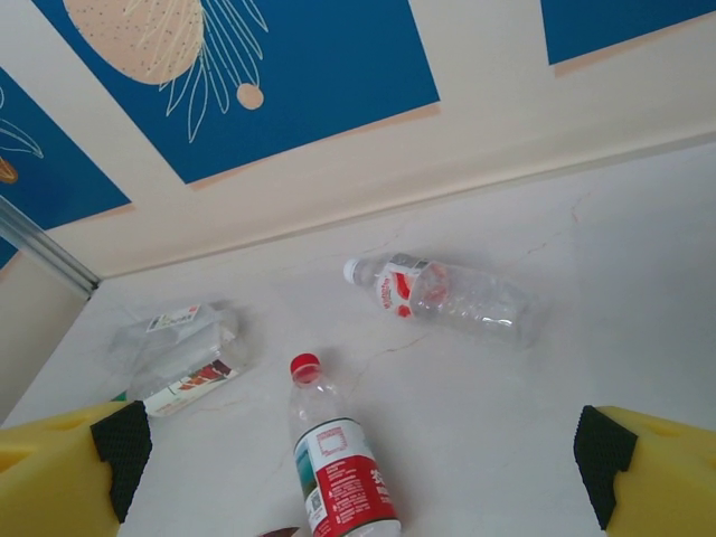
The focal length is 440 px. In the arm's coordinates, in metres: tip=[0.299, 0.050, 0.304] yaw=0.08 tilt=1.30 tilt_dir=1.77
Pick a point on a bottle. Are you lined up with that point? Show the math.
Bottle: pixel (347, 498)
Where the gripper would land, going straight down: below the image
Error right in the image ≈ -0.113 m
Error up in the image ≈ 0.073 m
Image right, in the arm's axes = (cos(yaw), sin(yaw)) = (cos(0.08), sin(0.08)) = (0.997, 0.080)
Image up, in the arm's axes = (-sin(yaw), cos(yaw)) = (-0.080, 0.997)
Move = error right × image right + error up × image up = -0.113 × (0.997, 0.080) + 0.073 × (-0.080, 0.997) = (-0.119, 0.064) m
Target = tip + move = (0.299, 0.050) + (-0.119, 0.064) = (0.180, 0.114) m
Length of the move = √((-0.119)² + 0.064²) = 0.135 m
Lined up (within 0.02 m)? 0.135 ≥ 0.02, so no
